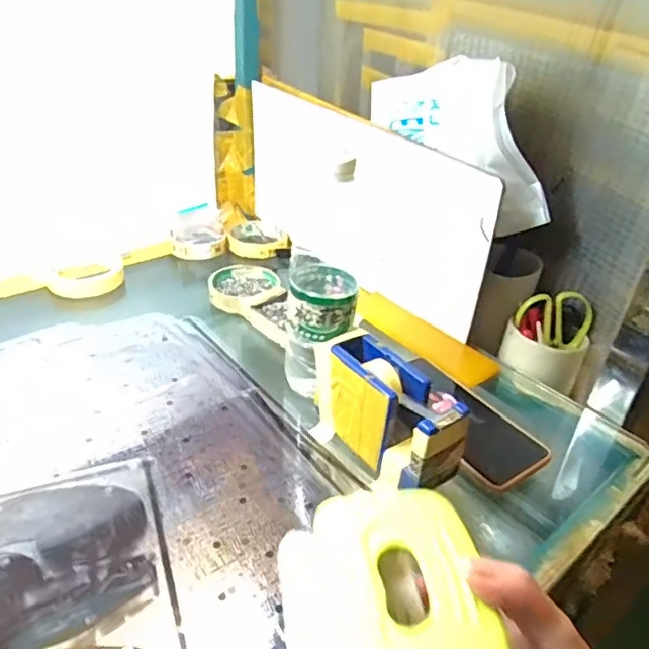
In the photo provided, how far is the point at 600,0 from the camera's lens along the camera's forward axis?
54.3 cm

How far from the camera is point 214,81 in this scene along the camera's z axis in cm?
79.5

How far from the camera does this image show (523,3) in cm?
62.9

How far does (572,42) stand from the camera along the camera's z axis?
0.58 metres

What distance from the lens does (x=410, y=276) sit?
66.7cm

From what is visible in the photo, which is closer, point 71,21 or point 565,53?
point 565,53

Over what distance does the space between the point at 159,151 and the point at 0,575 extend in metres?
0.62

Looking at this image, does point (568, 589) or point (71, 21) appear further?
point (71, 21)

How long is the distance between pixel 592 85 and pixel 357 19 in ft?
1.35

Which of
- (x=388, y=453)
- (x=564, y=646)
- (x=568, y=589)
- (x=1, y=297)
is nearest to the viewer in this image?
(x=564, y=646)

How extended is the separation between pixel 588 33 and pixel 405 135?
200 millimetres

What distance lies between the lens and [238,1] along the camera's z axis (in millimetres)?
740

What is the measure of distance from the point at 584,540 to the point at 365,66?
711 mm

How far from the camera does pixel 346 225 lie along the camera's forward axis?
29.00 inches

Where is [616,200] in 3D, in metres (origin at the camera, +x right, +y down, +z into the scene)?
(0.294, -0.125, 0.568)

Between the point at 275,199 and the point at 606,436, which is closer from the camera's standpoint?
the point at 606,436

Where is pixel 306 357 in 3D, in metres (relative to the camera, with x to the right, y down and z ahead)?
(-0.016, 0.029, 0.503)

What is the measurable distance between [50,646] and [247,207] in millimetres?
675

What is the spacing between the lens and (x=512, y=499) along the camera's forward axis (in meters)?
0.66

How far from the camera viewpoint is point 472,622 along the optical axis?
0.788 ft

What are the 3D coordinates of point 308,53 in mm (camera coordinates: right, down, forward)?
(-27, -463, 962)

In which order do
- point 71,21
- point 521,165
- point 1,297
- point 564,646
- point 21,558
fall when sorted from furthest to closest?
1. point 71,21
2. point 1,297
3. point 521,165
4. point 21,558
5. point 564,646

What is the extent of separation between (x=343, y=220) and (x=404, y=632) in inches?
22.14
